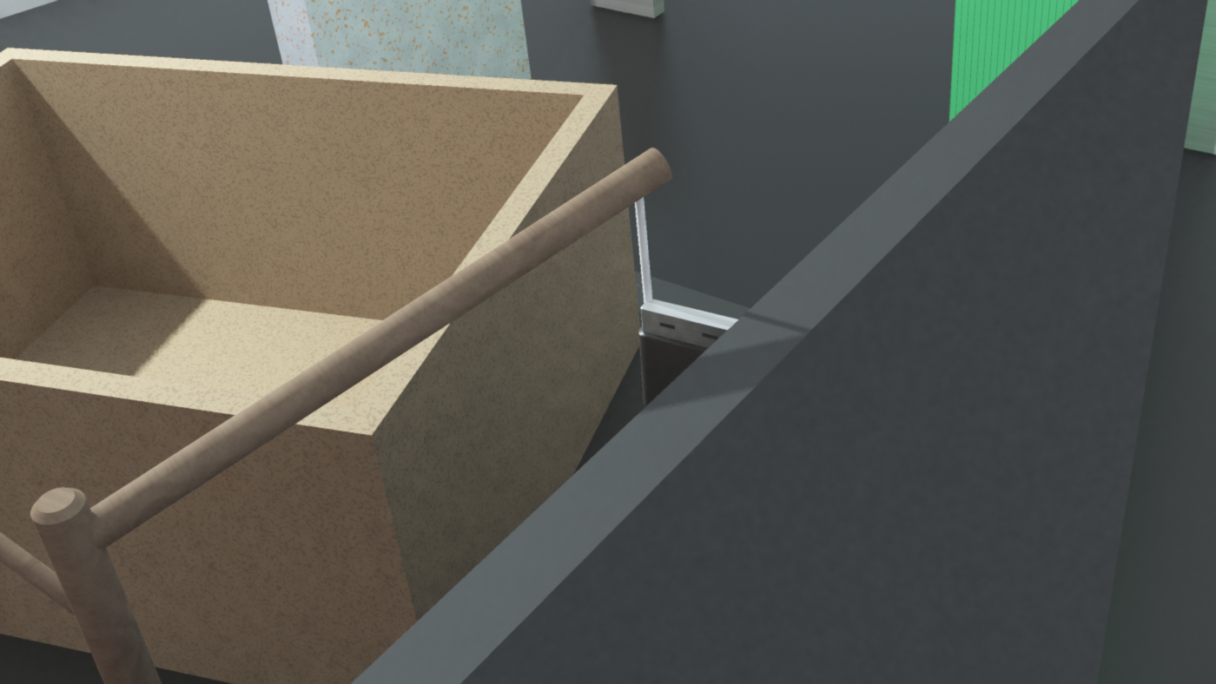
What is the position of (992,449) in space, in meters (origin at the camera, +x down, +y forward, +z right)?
(0.042, 0.558, 0.151)

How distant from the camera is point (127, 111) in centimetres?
86.5

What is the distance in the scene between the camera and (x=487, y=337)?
0.632m

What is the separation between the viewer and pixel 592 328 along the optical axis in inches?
30.31

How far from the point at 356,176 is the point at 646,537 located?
0.537m

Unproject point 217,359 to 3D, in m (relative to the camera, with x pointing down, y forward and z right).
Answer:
(0.011, 0.881, -0.242)

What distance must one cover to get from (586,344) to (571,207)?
382 millimetres

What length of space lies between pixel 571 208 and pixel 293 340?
1.780 feet

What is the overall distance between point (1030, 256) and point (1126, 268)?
0.143 metres

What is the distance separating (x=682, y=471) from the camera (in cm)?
35.1

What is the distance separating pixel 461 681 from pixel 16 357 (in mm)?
699

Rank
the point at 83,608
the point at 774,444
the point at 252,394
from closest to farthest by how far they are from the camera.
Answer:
1. the point at 83,608
2. the point at 774,444
3. the point at 252,394

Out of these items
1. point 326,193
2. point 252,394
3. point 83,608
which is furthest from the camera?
point 326,193

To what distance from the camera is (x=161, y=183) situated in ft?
2.923

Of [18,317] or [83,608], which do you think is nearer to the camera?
[83,608]

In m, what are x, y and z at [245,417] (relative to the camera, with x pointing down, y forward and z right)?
(0.019, 0.359, -0.092)

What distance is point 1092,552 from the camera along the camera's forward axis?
2.500 feet

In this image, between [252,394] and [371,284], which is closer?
[252,394]

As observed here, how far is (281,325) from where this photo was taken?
0.905 meters

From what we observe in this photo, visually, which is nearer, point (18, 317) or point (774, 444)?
point (774, 444)

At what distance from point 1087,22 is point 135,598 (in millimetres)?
477

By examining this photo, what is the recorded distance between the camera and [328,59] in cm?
229.4

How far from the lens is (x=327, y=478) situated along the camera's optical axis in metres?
0.558
